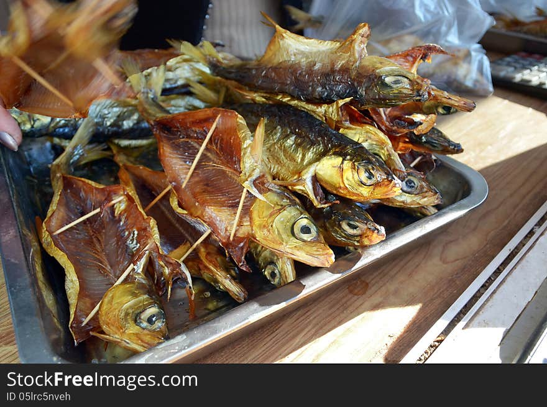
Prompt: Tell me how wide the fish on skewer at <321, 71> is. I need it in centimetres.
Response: 5.0 centimetres

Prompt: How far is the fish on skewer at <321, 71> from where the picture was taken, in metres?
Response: 0.569 metres

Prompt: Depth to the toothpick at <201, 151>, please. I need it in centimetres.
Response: 56.6 centimetres

